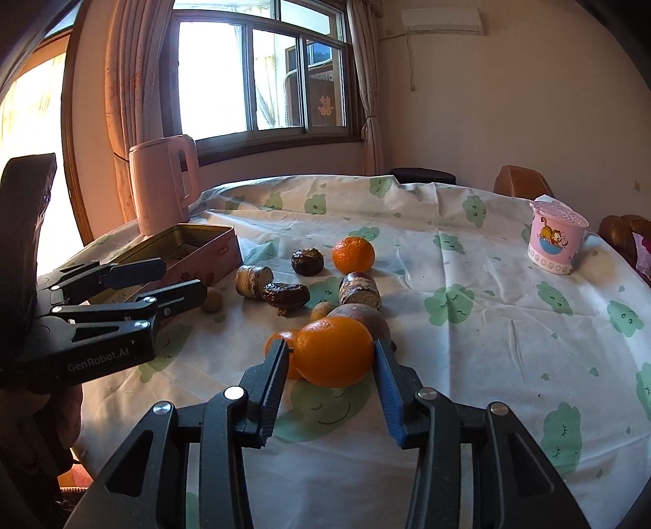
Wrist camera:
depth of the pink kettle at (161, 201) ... 0.441 meters.
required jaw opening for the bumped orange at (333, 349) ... 0.035 meters.
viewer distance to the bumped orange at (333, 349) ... 0.102 meters.
